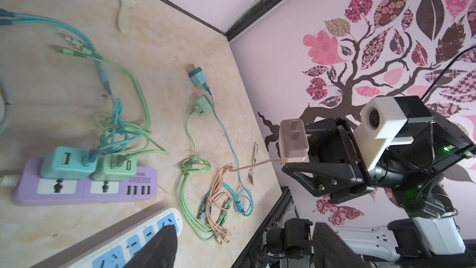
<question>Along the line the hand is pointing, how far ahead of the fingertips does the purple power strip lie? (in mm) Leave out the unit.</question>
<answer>166</answer>
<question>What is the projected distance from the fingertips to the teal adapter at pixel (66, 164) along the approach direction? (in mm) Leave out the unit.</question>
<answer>105</answer>
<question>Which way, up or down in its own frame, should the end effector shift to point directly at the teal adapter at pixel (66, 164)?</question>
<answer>down</answer>
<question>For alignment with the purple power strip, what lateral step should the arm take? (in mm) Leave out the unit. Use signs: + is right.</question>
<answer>-169</answer>
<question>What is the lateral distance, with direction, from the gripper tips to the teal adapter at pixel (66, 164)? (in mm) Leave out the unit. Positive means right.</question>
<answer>-192</answer>
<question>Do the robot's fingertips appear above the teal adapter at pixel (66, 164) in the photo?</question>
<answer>no</answer>
